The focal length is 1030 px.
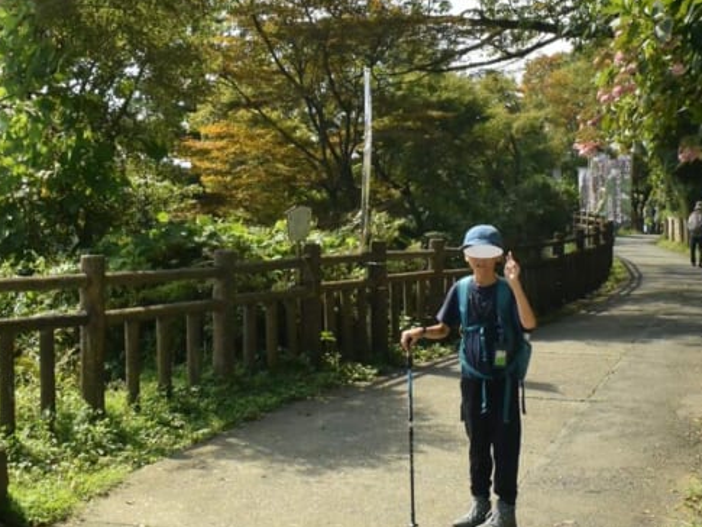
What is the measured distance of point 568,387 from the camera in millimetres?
9822

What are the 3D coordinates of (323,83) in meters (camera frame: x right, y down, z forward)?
(-0.51, -3.38, 19.26)

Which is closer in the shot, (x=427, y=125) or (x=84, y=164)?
(x=84, y=164)

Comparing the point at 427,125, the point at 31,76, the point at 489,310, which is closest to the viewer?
the point at 489,310

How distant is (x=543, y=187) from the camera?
21631mm

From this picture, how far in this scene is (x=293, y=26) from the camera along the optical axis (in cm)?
1746

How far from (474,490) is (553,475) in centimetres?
125

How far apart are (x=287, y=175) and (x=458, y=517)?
580 inches

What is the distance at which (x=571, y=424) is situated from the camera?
8169 mm

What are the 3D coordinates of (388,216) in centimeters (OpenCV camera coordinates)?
(69, -86, 1883)

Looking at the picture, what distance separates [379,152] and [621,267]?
9.22 metres

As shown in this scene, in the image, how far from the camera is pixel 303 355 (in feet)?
33.4

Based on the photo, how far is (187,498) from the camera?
20.3 ft

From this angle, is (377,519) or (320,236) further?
(320,236)

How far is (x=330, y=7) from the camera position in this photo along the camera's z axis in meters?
17.3

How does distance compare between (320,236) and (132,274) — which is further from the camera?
(320,236)

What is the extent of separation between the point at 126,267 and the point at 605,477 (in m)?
5.63

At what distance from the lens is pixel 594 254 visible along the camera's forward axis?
2052cm

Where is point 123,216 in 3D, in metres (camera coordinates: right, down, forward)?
(-2.69, -0.57, 12.45)

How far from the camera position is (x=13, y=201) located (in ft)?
38.0

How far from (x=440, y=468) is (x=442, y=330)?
1.58 metres

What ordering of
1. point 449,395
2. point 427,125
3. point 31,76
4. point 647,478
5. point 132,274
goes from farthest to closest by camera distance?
point 427,125 → point 31,76 → point 449,395 → point 132,274 → point 647,478

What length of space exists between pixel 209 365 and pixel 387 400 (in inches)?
67.9
